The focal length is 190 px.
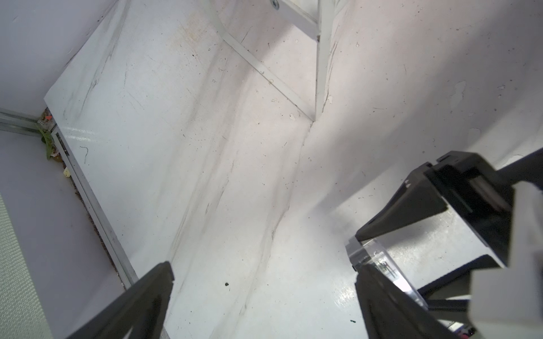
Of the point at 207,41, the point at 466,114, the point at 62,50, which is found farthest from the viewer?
the point at 62,50

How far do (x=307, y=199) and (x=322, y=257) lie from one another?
71 millimetres

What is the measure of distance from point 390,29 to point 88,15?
0.540m

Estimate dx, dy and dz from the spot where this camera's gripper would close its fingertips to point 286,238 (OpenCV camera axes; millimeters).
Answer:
(27, 40, 164)

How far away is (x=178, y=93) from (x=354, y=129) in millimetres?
286

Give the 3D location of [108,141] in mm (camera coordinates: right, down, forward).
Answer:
(-297, -45, 356)

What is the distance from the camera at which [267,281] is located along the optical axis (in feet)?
0.857

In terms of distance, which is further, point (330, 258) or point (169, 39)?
point (169, 39)

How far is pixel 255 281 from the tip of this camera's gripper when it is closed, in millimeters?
198

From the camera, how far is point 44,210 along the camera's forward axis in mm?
356

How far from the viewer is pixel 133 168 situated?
1.103ft

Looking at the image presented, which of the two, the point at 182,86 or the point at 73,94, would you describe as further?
the point at 73,94

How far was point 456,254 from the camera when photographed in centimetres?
21.3

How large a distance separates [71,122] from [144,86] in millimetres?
187

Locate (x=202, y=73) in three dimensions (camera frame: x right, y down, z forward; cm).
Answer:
(-10.8, -14.6, 31.7)

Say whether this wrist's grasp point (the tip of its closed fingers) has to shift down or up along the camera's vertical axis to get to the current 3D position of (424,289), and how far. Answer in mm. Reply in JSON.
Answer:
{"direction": "down", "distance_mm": 51}

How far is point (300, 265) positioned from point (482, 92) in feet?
0.953

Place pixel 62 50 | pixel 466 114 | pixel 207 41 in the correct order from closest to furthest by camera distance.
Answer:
pixel 466 114
pixel 207 41
pixel 62 50

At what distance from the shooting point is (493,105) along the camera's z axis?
0.709 feet

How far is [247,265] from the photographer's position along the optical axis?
27.0 cm

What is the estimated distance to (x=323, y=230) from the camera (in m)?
0.249

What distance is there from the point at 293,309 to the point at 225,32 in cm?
39.8

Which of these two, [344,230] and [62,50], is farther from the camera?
[62,50]

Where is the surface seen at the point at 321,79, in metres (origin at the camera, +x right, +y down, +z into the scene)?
(0.046, -0.070, 0.161)

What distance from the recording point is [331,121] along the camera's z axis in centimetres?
25.9

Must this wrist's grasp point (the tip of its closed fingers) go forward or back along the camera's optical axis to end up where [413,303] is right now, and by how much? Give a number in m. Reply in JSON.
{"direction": "back", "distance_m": 0.027}

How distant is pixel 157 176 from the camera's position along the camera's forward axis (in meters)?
0.322
